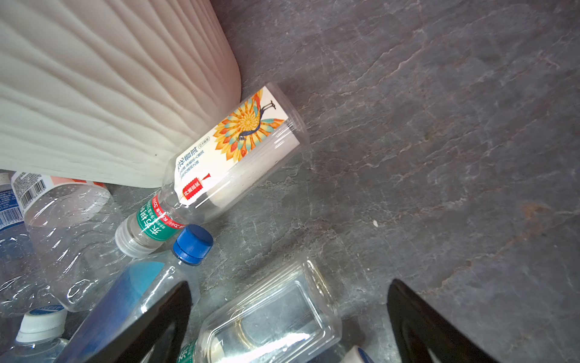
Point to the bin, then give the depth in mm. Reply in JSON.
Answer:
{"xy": [94, 94], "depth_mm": 117}

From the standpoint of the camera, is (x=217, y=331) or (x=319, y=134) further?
(x=319, y=134)

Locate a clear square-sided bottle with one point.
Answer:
(275, 314)

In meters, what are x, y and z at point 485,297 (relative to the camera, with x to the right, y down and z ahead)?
(0.166, 0.095, 0.169)

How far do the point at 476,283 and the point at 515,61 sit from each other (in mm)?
207

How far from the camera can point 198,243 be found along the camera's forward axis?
7.16 inches

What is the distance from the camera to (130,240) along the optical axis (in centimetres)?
19.2

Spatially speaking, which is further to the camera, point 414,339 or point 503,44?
point 503,44

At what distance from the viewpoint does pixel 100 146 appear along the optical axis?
145 mm

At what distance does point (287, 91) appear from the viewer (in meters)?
0.246

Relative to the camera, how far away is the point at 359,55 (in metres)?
0.238

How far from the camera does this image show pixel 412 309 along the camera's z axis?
0.074 m

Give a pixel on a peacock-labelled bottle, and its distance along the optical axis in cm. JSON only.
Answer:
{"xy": [239, 150], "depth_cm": 16.9}

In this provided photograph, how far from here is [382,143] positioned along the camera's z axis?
0.694 feet

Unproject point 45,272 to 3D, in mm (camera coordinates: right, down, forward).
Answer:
(-217, 81, 184)

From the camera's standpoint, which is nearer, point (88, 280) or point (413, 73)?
point (88, 280)

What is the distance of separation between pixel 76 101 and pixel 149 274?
0.425 ft

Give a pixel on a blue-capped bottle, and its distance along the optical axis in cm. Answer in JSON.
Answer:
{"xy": [191, 243], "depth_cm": 18.0}

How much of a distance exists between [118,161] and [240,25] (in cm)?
22.8

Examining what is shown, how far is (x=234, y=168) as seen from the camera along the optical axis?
170 mm
